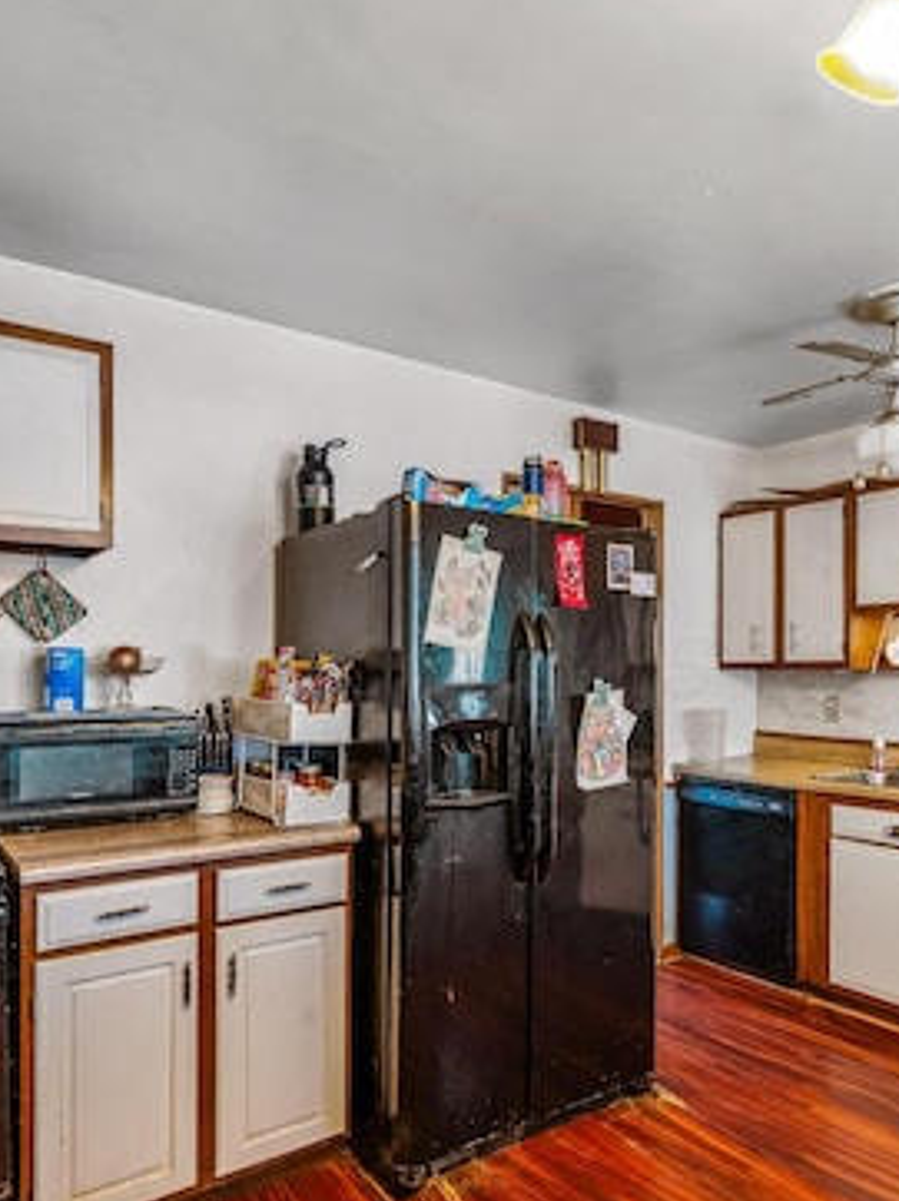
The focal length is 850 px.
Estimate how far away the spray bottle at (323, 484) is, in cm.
278.1
